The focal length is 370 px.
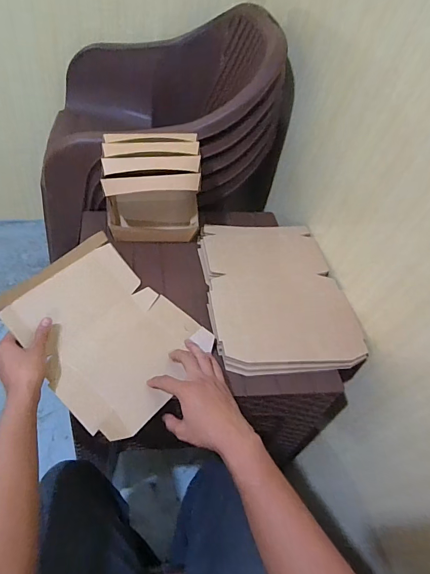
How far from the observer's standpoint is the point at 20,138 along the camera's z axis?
52.00 inches

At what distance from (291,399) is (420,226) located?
12.92 inches

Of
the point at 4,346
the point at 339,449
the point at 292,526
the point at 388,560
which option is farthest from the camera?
the point at 339,449

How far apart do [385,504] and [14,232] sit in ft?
5.09

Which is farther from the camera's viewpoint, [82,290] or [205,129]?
[205,129]

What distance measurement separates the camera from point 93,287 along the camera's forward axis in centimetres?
65.2

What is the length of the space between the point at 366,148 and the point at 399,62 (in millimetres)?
127

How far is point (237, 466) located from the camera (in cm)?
44.7

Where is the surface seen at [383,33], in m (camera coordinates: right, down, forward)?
(0.259, -0.410, 0.648)

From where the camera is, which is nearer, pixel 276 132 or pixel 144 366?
pixel 144 366

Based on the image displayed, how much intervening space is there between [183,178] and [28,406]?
18.42 inches

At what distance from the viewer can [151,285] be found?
694mm

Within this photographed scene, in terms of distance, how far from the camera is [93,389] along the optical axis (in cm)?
55.2

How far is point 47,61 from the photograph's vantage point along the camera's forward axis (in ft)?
3.65

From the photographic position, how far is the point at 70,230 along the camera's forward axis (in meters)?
0.85

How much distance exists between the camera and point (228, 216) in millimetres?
849

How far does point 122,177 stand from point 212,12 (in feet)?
2.77

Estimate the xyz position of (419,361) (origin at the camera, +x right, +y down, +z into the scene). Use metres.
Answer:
(0.289, 0.111, 0.601)

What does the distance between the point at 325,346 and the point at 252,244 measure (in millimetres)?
251

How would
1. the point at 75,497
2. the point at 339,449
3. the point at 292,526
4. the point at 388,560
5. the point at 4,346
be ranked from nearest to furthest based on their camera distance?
the point at 292,526 < the point at 4,346 < the point at 75,497 < the point at 388,560 < the point at 339,449

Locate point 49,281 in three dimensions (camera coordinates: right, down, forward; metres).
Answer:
(-0.304, -0.010, 0.618)

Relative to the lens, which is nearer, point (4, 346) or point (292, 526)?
point (292, 526)

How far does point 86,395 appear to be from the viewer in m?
0.54
